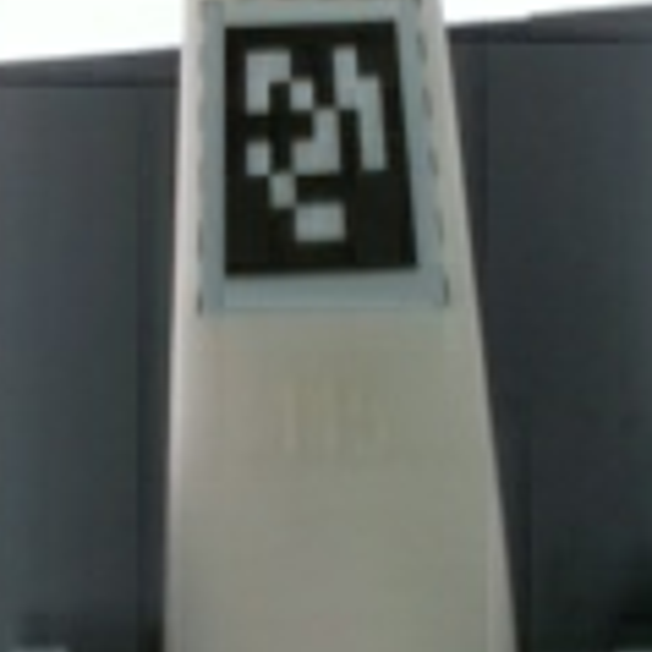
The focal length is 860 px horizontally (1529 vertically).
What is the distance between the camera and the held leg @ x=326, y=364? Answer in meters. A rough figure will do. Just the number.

0.08

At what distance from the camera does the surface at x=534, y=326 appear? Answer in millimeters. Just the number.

339

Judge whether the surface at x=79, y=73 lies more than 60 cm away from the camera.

No.

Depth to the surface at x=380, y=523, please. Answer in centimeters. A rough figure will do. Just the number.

8

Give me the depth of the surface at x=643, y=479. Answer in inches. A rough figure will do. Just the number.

15

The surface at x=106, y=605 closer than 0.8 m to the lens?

Yes.

